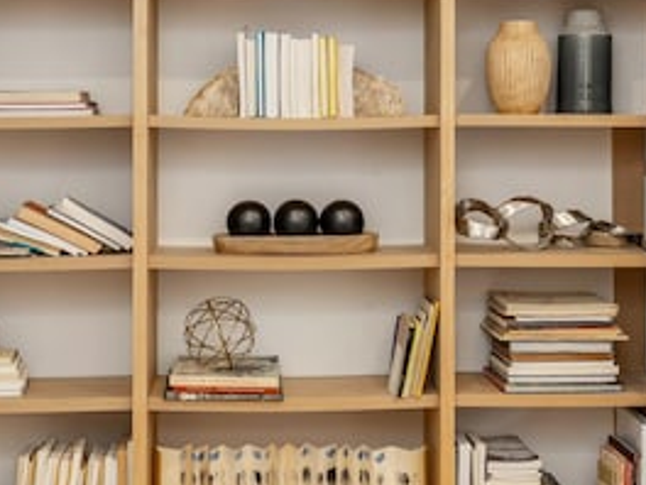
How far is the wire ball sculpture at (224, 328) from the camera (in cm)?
337.8
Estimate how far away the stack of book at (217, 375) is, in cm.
310.0
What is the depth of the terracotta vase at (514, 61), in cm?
317.8
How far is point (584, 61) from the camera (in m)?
3.23
